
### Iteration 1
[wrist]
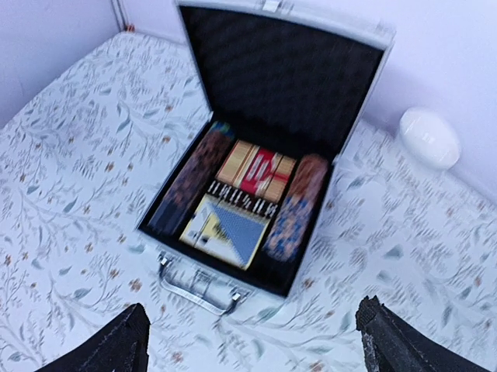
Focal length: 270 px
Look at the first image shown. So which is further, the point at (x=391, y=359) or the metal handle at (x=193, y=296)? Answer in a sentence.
Given the point at (x=391, y=359) and the metal handle at (x=193, y=296), the farther one from the lens is the metal handle at (x=193, y=296).
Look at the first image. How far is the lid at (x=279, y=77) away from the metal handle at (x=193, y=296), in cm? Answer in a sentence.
A straight line from the lid at (x=279, y=77) to the metal handle at (x=193, y=296) would be 26.8 cm long.

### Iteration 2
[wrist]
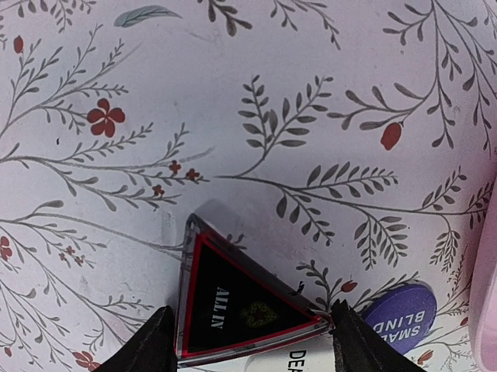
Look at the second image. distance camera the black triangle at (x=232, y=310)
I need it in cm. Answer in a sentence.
The black triangle at (x=232, y=310) appears at a camera distance of 8.8 cm.
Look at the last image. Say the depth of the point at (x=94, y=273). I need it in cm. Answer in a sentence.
Judging by eye, the point at (x=94, y=273) is 9.0 cm from the camera.
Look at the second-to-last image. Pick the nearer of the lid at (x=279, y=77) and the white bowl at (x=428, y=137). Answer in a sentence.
Measured from the camera, the closer of the lid at (x=279, y=77) and the white bowl at (x=428, y=137) is the lid.
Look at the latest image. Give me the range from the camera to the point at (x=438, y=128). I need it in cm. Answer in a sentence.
Measured from the camera, the point at (x=438, y=128) is 8.6 cm away.
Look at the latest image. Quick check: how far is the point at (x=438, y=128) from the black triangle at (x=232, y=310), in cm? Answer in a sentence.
The estimated distance from the black triangle at (x=232, y=310) to the point at (x=438, y=128) is 10.6 cm.
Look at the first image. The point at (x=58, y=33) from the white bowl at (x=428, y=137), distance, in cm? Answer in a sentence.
Going straight from the point at (x=58, y=33) to the white bowl at (x=428, y=137) covers 89.5 cm.
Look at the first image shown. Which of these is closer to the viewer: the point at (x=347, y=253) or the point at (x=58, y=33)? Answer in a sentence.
Looking at the point at (x=347, y=253) and the point at (x=58, y=33), what sits nearer the lens is the point at (x=347, y=253).
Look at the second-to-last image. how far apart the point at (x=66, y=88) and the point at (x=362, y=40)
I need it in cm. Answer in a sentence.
A straight line from the point at (x=66, y=88) to the point at (x=362, y=40) would be 63.6 cm long.
